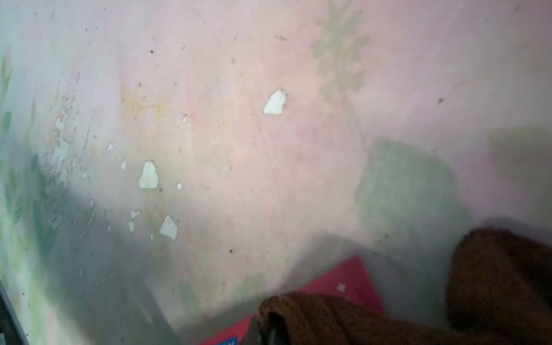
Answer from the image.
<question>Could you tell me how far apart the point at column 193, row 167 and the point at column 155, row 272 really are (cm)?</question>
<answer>Best guess: 7.0 cm.</answer>
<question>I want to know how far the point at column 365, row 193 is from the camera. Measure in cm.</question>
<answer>Depth: 9.7 cm.</answer>
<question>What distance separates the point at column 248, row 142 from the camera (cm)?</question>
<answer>The camera is 12.4 cm from the point at column 248, row 142.</answer>
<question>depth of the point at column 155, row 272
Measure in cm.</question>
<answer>Estimated at 16.2 cm.</answer>
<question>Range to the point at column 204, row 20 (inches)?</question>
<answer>The point at column 204, row 20 sits about 5.6 in away.</answer>
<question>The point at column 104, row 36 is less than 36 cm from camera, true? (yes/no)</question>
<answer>yes</answer>
